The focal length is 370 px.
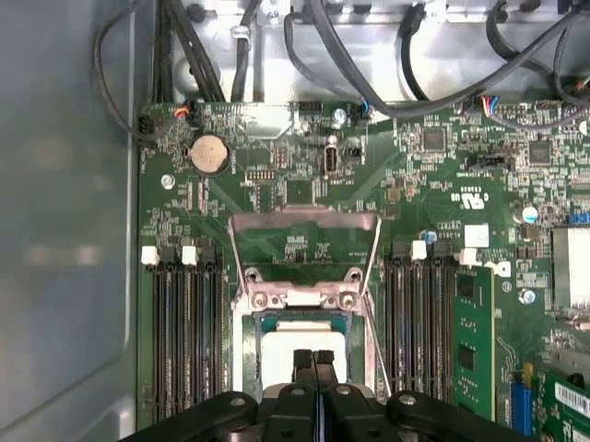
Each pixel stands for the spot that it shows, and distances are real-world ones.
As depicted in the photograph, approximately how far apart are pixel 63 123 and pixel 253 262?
0.353ft

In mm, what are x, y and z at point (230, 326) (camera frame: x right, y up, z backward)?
(-34, -54, -196)

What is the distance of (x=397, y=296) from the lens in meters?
0.194

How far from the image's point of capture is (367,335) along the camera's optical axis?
19.4cm

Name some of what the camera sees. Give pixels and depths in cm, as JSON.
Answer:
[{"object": "small square pale-silver cpu", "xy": [275, 358], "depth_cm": 18.7}]

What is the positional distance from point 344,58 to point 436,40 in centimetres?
10.0

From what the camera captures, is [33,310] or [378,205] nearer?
[33,310]

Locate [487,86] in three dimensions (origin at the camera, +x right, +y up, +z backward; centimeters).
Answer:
(10.1, 7.2, -18.8)

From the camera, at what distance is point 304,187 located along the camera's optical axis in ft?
0.655

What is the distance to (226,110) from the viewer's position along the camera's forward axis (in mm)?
202

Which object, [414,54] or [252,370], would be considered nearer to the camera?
[252,370]

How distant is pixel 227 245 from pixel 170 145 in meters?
0.064

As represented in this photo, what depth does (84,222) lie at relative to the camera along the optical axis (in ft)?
0.508

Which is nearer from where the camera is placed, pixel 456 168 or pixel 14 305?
pixel 14 305

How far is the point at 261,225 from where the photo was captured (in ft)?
0.648

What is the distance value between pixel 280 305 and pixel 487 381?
0.338ft

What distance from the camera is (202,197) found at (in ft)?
0.656

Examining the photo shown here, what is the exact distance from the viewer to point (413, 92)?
207 mm
